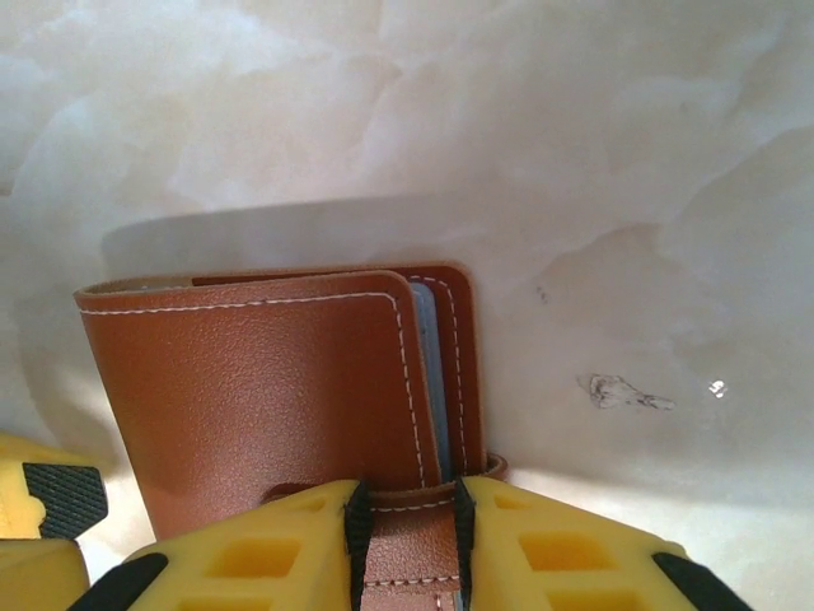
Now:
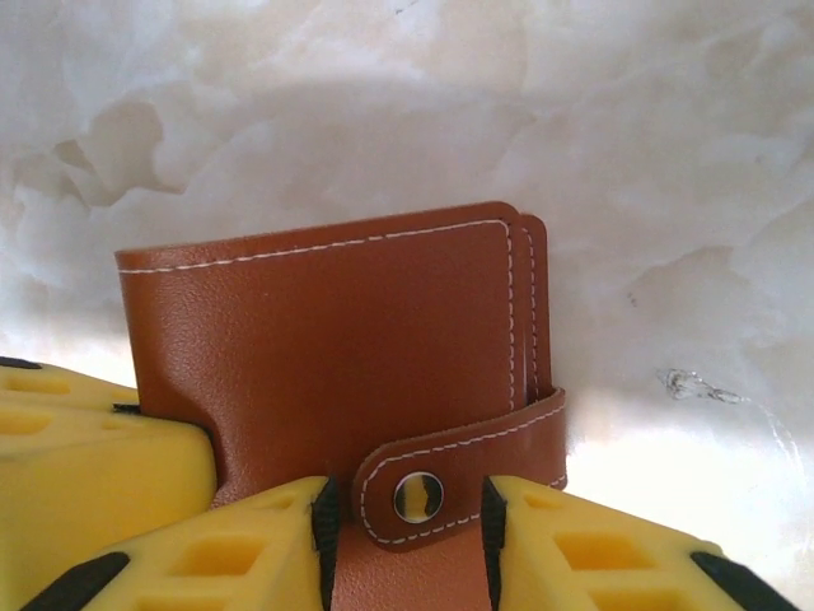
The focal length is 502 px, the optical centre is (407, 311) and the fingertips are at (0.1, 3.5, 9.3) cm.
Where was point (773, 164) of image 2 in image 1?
[703, 114]
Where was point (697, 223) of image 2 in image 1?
[612, 196]
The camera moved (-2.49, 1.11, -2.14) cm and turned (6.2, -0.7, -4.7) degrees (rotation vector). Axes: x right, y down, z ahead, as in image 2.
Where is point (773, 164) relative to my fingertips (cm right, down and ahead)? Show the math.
Same point in image 1: (703, 114)
Lens distortion: small
Corrected for the turn = (703, 114) rotated by (-6.2, 0.7, 4.7) degrees = (714, 197)
Shift in x = 714 − 773 = -59 px
Pixels from centre = 714 − 407 = 307 px
Depth = (focal length × move right − pixels from centre × move ahead) / shift = (502 × (-2.49) − 307 × (-2.14)) / (-59) = (-1249.98 − (-656.98)) / (-59) = -593 / (-59) = 10.1 cm
Right of the camera = (x − centre x) × depth / focal length = (773 − 407) × 10.1 / 502 = 7.4 cm
Down from the camera = (y − centre y) × depth / focal length = (164 − 311) × 10.1 / 502 = -3.0 cm
Offset = (right, down, depth) − fingertips = (7.4, -3.0, 10.1) − (0.1, 3.5, 9.3) = (7.3, -6.5, 0.8) cm
Would the fingertips close on that exact spot? no
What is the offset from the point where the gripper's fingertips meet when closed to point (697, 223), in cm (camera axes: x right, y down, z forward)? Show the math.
Same point in image 1: (612, 196)
Lens distortion: small
Corrected for the turn = (612, 196) rotated by (-6.2, 0.7, 4.7) degrees = (622, 269)
Shift in x = 622 − 697 = -75 px
Pixels from centre = 622 − 407 = 215 px
Depth = (focal length × move right − pixels from centre × move ahead) / shift = (502 × (-2.49) − 215 × (-2.14)) / (-75) = (-1249.98 − (-460.1)) / (-75) = -789.88 / (-75) = 10.5 cm
Right of the camera = (x − centre x) × depth / focal length = (697 − 407) × 10.5 / 502 = 6.1 cm
Down from the camera = (y − centre y) × depth / focal length = (223 − 311) × 10.5 / 502 = -1.8 cm
Offset = (right, down, depth) − fingertips = (6.1, -1.8, 10.5) − (0.1, 3.5, 9.3) = (6.0, -5.3, 1.2) cm
Would the fingertips close on that exact spot? no
